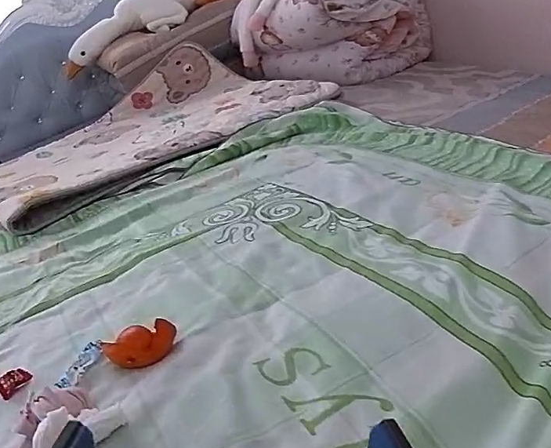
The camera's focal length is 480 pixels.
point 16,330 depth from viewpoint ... 54.9cm
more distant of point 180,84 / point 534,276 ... Point 180,84
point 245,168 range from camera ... 93.6cm
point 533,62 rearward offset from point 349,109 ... 25.6cm
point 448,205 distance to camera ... 63.0cm
